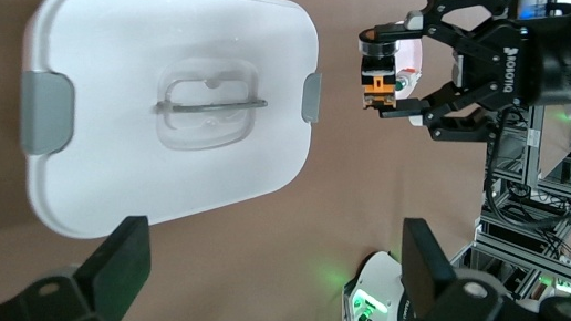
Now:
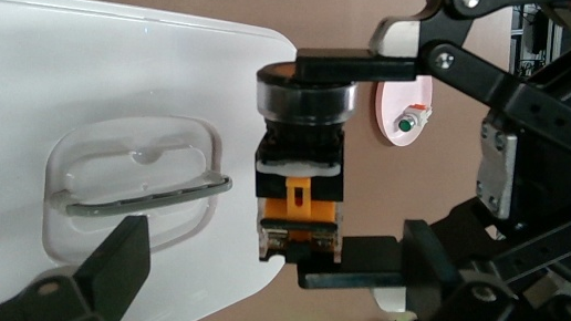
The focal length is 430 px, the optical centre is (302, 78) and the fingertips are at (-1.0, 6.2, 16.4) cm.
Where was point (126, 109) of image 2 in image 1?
[202, 51]
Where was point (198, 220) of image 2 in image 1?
[243, 131]
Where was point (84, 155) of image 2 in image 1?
[176, 80]
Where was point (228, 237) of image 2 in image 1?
[259, 145]
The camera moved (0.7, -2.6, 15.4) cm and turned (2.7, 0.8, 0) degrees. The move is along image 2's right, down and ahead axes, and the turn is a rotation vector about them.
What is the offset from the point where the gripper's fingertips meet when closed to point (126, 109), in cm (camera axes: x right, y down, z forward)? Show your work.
In image 1: (202, 51)
Lens distortion: small
Corrected for the turn = (202, 51) rotated by (-2.7, -0.8, 0) degrees = (196, 71)
Shift in x = 196 − 126 = 70 px
Pixels from centre = 196 − 302 = -106 px
Depth = (focal length × move right − pixels from centre × move ahead) / shift = (430 × 0.7 − (-106) × 15.4) / 70 = (301 − (-1632.4)) / 70 = 1933.4 / 70 = 27.6 cm
Right of the camera = (x − centre x) × depth / focal length = (126 − 302) × 27.6 / 430 = -11.3 cm
Down from the camera = (y − centre y) × depth / focal length = (109 − 78) × 27.6 / 430 = 2.0 cm
From the fingertips = (right, down, depth) − fingertips = (-11.3, 2.0, 27.6) − (-1.0, 6.2, 16.4) = (-10.3, -4.2, 11.2) cm
Between the fingers? no
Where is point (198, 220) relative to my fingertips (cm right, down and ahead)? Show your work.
In image 1: (243, 131)
Lens distortion: small
Corrected for the turn = (243, 131) rotated by (-2.7, -0.8, 0) degrees = (236, 152)
Shift in y = 152 − 220 = -68 px
Pixels from centre = 152 − 78 = 74 px
Depth = (focal length × move down − pixels from centre × move ahead) / shift = (430 × (-2.6) − 74 × 15.4) / (-68) = (-1118 − 1139.6) / (-68) = -2257.6 / (-68) = 33.2 cm
Right of the camera = (x − centre x) × depth / focal length = (198 − 302) × 33.2 / 430 = -8.0 cm
Down from the camera = (y − centre y) × depth / focal length = (220 − 78) × 33.2 / 430 = 11.0 cm
From the fingertips = (right, down, depth) − fingertips = (-8.0, 11.0, 33.2) − (-1.0, 6.2, 16.4) = (-7.0, 4.8, 16.8) cm
Between the fingers? no
